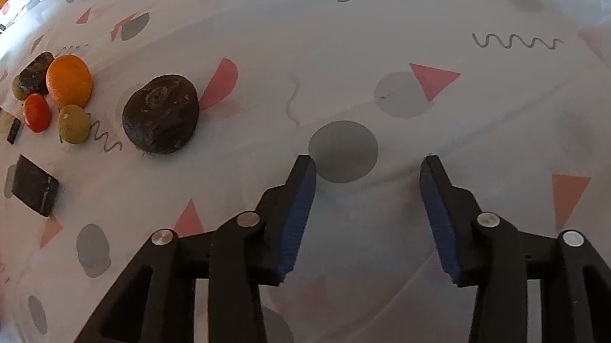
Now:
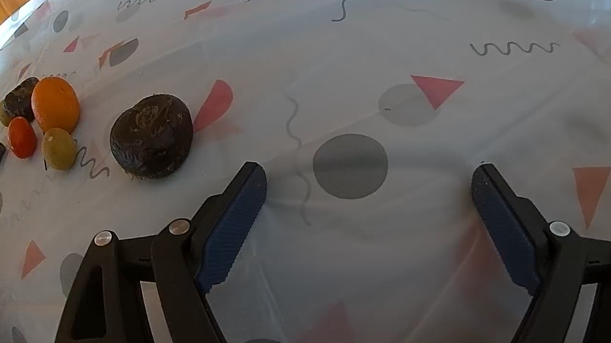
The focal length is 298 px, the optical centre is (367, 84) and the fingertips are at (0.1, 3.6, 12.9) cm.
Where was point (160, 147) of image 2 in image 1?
[168, 127]
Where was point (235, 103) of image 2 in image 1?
[240, 82]
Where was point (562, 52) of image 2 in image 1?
[565, 51]
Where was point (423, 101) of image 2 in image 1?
[418, 91]
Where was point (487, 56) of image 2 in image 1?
[487, 48]
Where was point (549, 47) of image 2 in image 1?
[552, 43]
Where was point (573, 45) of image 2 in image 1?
[577, 44]
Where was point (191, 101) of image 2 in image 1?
[198, 78]
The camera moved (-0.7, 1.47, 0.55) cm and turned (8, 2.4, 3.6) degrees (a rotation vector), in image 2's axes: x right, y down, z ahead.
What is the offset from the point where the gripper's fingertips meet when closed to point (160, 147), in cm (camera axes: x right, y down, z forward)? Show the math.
Match in image 1: (168, 127)
Lens distortion: significant, but it mostly cancels in the depth
Without the rotation = (168, 127) rotated by (-8, -2.4, -3.6) degrees = (147, 186)
Disparity in y = 186 - 147 = 39 px
Pixels from centre = 186 - 84 = 102 px
Depth = (focal length * move down - pixels from centre * move ahead) / disparity = (298 * 1.47 - 102 * 0.55) / 39 = (438.06 - 56.1) / 39 = 381.96 / 39 = 9.8 cm
Right of the camera: about -8.4 cm
Down from the camera: about 2.6 cm
From the fingertips = (right, down, depth) - fingertips = (-8.4, 2.6, 9.8) - (0.1, 3.6, 12.9) = (-8.5, -1.0, -3.1) cm
Would closing now pinch that exact spot? no
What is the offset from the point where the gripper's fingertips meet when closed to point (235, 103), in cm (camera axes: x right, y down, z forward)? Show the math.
Match in image 1: (240, 82)
Lens distortion: small
Without the rotation = (240, 82) rotated by (-8, -2.4, -3.6) degrees = (225, 133)
Disparity in y = 133 - 103 = 30 px
Pixels from centre = 133 - 84 = 49 px
Depth = (focal length * move down - pixels from centre * move ahead) / disparity = (298 * 1.47 - 49 * 0.55) / 30 = (438.06 - 26.95) / 30 = 411.11 / 30 = 13.7 cm
Right of the camera: about -6.5 cm
Down from the camera: about 1.0 cm
From the fingertips = (right, down, depth) - fingertips = (-6.5, 1.0, 13.7) - (0.1, 3.6, 12.9) = (-6.6, -2.6, 0.8) cm
Would closing now pinch that exact spot? no
